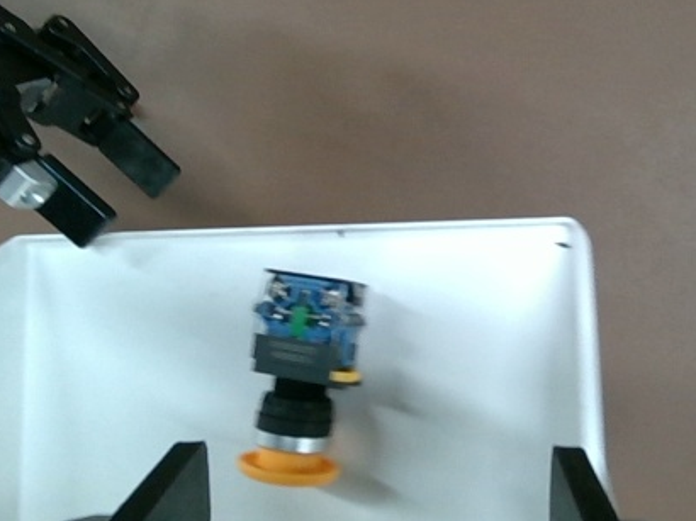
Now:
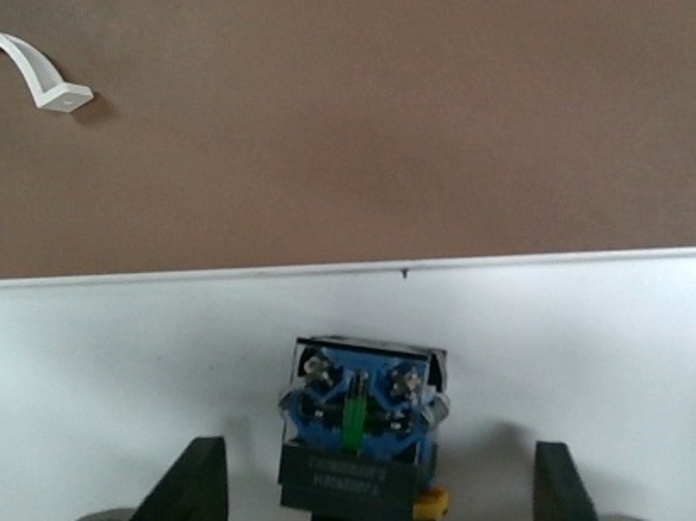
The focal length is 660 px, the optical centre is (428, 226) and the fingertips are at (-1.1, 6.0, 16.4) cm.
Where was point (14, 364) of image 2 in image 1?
[85, 292]
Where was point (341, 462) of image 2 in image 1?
[289, 344]
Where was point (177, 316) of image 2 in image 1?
[191, 258]
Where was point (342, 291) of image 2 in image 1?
[299, 244]
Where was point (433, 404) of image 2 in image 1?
[352, 315]
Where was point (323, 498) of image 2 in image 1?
[279, 366]
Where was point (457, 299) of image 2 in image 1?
[371, 251]
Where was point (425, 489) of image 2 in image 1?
[341, 369]
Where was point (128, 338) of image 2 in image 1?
[158, 273]
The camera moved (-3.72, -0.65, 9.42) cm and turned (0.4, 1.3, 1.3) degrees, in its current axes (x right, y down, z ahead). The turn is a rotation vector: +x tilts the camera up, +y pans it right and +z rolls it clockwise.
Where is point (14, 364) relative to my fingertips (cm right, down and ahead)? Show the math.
In image 1: (85, 292)
Lens distortion: small
Without the rotation = (85, 292) rotated by (-0.4, -1.3, -1.3) degrees = (67, 306)
Parallax in y = 306 − 364 = -58 px
Pixels from centre = 306 − 226 = 80 px
Depth = (focal length × move down − pixels from centre × move ahead) ÷ parallax = (660 × (-0.65) − 80 × 9.42) ÷ (-58) = (-429 − 753.6) ÷ (-58) = -1182.6 ÷ (-58) = 20.4 cm
Right of the camera ≈ -13.0 cm
Down from the camera ≈ 4.3 cm
Offset = (right, down, depth) − fingertips = (-13.0, 4.3, 20.4) − (-1.1, 6.0, 16.4) = (-11.9, -1.7, 4.0) cm
If I closed now, would that point be between the fingertips? no
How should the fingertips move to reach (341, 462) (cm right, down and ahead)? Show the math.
In image 1: (289, 344)
Lens distortion: small
Without the rotation = (289, 344) rotated by (-0.4, -1.3, -1.3) degrees = (276, 353)
Parallax in y = 353 − 462 = -109 px
Pixels from centre = 353 − 226 = 127 px
Depth = (focal length × move down − pixels from centre × move ahead) ÷ parallax = (660 × (-0.65) − 127 × 9.42) ÷ (-109) = (-429 − 1196.34) ÷ (-109) = -1625.34 ÷ (-109) = 14.9 cm
Right of the camera = (x − centre x) × depth ÷ focal length = (341 − 428) × 14.9 ÷ 660 = -2.0 cm
Down from the camera = (y − centre y) × depth ÷ focal length = (462 − 226) × 14.9 ÷ 660 = 5.3 cm
Offset = (right, down, depth) − fingertips = (-2.0, 5.3, 14.9) − (-1.1, 6.0, 16.4) = (-0.9, -0.7, -1.5) cm
If I closed now, would that point be between the fingertips? yes
